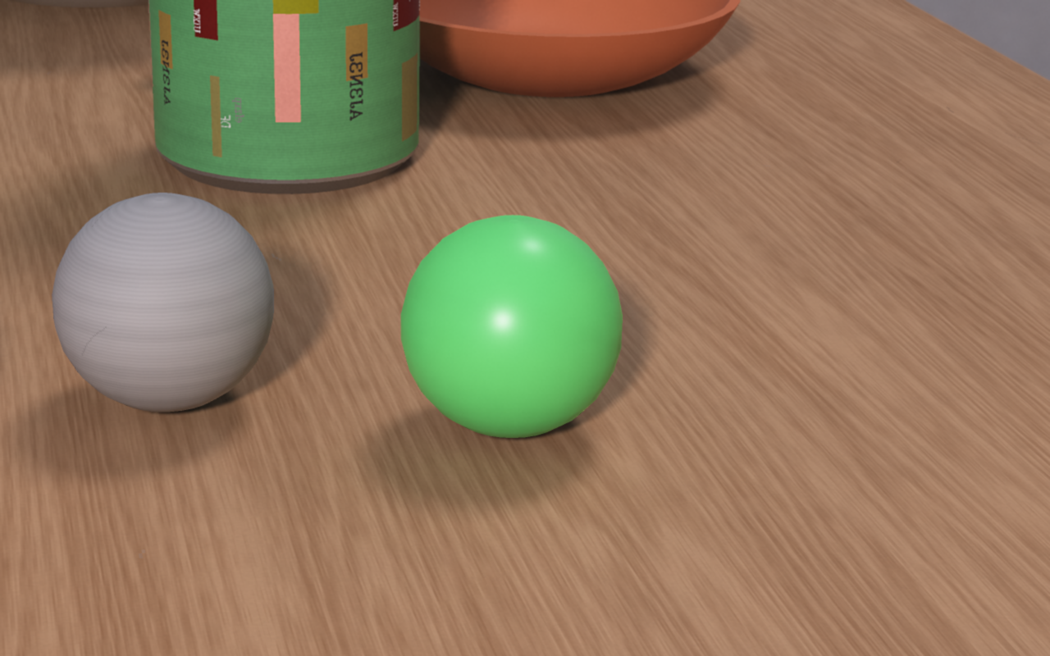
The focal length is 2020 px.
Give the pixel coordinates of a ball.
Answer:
[511,326]

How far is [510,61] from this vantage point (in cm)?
54.0

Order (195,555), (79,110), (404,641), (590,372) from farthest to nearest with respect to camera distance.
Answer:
(79,110) → (590,372) → (195,555) → (404,641)

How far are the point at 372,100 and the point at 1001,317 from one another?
0.157 meters

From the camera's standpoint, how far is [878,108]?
566 millimetres

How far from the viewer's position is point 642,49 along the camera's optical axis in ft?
1.774

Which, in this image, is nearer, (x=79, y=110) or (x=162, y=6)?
(x=162, y=6)

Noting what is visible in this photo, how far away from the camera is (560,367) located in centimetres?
34.6

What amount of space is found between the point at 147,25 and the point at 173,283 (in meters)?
0.299

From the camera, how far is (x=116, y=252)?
0.351 meters

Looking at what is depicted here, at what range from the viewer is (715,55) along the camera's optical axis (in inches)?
24.17

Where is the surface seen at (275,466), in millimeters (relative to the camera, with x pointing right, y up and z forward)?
(-44, -24, 352)

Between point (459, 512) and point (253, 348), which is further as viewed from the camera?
point (253, 348)

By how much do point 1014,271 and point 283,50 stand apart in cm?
17.4

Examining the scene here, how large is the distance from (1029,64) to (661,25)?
252.1cm

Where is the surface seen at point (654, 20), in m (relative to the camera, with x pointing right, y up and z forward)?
(0.039, 0.093, 0.609)

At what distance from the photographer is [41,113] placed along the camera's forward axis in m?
0.540

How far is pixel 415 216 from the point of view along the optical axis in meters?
0.473
